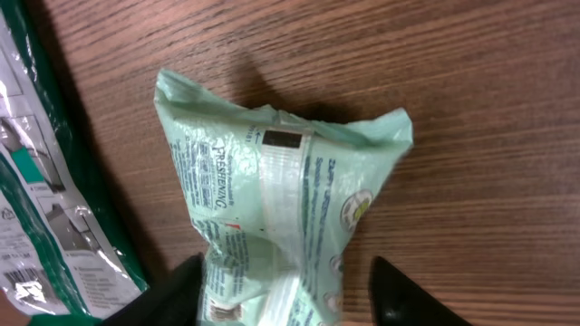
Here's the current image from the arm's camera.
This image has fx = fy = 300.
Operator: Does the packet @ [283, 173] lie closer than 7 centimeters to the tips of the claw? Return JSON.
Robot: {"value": true}
